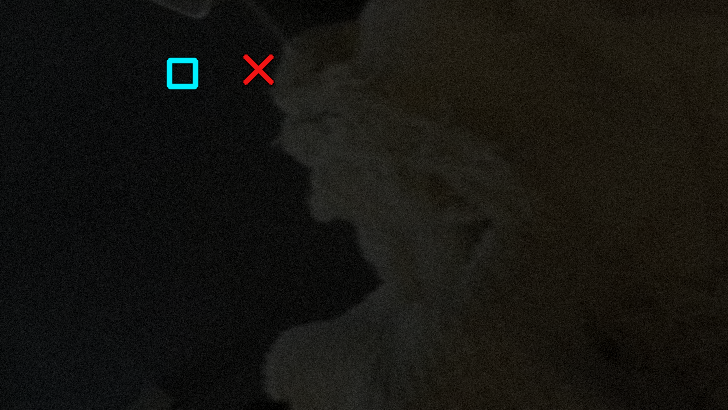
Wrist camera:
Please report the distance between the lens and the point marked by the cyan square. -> ~1.72 m.
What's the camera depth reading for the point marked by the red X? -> ~1.65 m.
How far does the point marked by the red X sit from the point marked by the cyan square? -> ~0.16 m.
